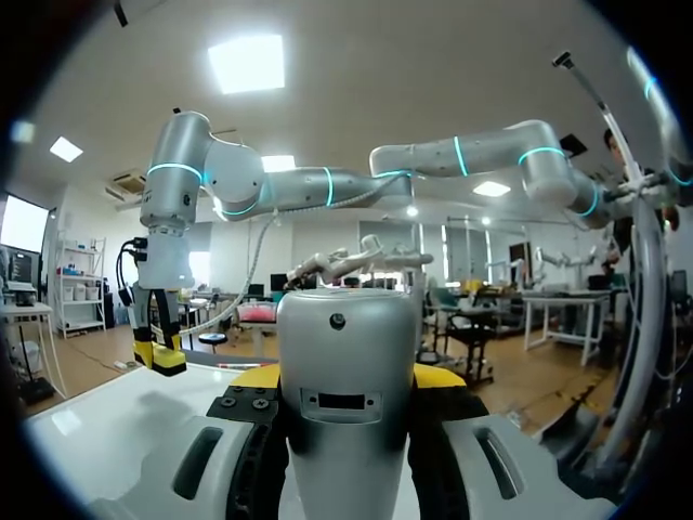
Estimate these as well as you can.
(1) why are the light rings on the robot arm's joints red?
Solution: They aren't red; the rings are glowing cyan-blue.
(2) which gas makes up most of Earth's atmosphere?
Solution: Nitrogen
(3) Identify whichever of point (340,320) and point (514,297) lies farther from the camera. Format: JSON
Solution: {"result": "point (514,297)"}
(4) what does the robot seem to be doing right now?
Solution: No clear task is visible; the arms look idle over a mostly empty white table.
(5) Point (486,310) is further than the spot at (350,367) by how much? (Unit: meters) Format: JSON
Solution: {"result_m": 1.72}
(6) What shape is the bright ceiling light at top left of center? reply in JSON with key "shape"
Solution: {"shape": "rectangular"}
